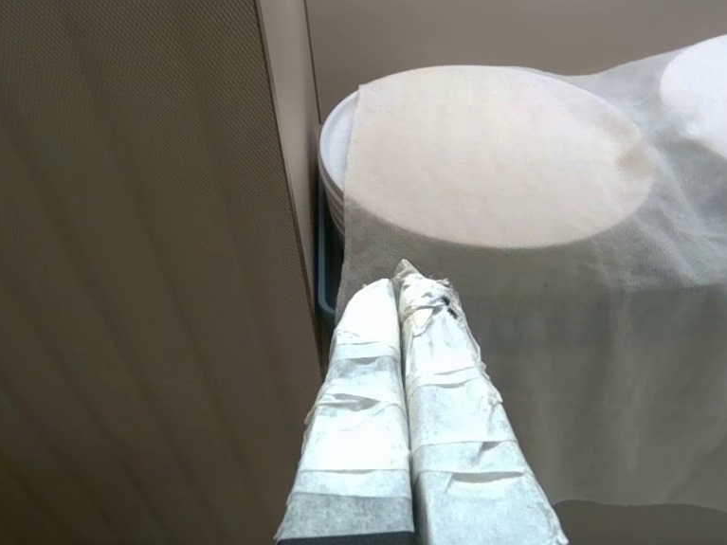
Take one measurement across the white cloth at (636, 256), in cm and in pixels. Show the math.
Actual span ≈ 39.2 cm
Edge pixels: (636, 62), (636, 505)
Span in pixels = 505 - 62 = 443 px
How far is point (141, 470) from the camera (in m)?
0.475
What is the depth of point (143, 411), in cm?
42.1
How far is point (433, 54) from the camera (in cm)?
62.6
